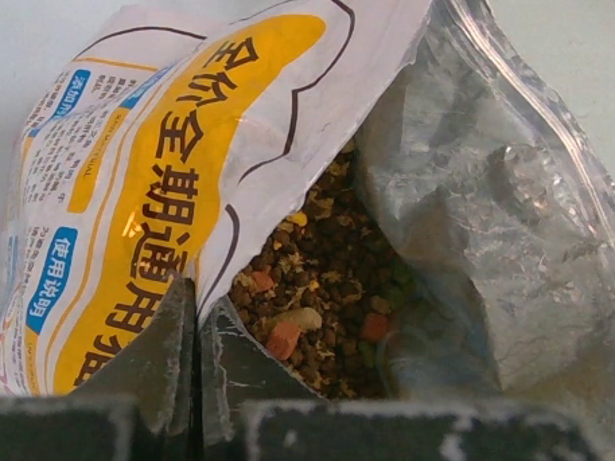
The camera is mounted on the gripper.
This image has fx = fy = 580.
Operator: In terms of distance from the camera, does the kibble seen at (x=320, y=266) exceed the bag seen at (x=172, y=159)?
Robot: yes
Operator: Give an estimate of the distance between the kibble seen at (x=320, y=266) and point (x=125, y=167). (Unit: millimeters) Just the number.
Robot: 143
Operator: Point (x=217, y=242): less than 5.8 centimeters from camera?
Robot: no
